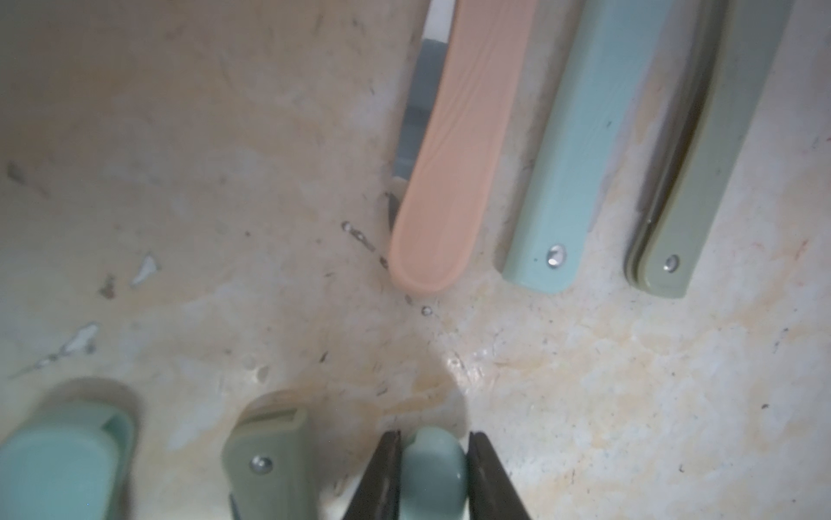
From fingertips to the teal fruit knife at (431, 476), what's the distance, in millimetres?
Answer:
17 mm away.
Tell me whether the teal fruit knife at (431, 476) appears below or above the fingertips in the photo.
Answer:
The teal fruit knife at (431, 476) appears below the fingertips in the photo.
